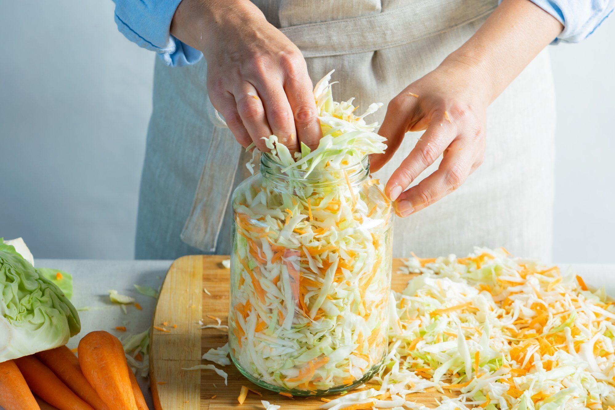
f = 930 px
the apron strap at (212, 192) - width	3.5 centimetres
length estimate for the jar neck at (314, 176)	8.5 centimetres
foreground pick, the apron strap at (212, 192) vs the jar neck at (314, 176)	the jar neck
